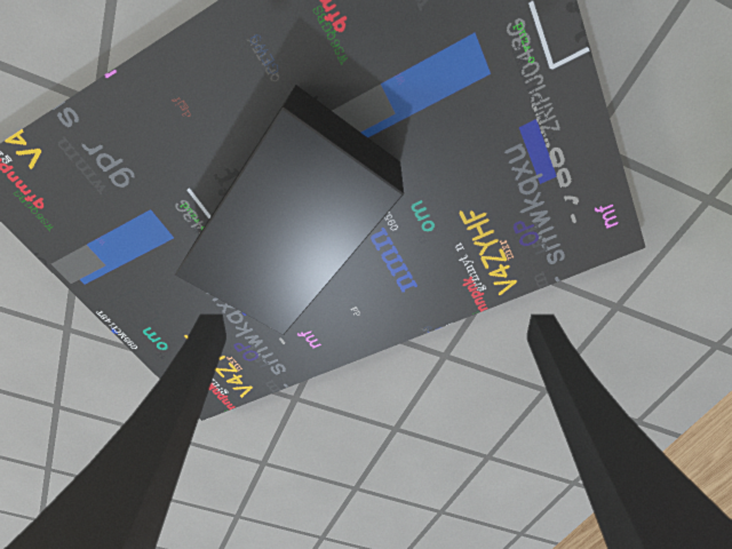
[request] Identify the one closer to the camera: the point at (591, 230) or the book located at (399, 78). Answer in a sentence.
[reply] Between the point at (591, 230) and the book located at (399, 78), the one closer to the camera is the book located at (399, 78).
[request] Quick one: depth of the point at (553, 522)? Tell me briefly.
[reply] The camera depth at the point at (553, 522) is 31.8 centimeters.
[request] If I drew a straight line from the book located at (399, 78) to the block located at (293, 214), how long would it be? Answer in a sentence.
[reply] The vector from the book located at (399, 78) to the block located at (293, 214) has a length of 5.7 centimeters.
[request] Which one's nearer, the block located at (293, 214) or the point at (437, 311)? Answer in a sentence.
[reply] Measured from the camera, the closer of the block located at (293, 214) and the point at (437, 311) is the block located at (293, 214).
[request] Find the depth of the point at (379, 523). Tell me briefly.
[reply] The point at (379, 523) sits 32.2 centimeters from the camera.
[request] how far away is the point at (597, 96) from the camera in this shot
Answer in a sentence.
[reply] The camera is separated from the point at (597, 96) by 17.1 centimeters.
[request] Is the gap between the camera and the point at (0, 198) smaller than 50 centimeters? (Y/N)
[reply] Y
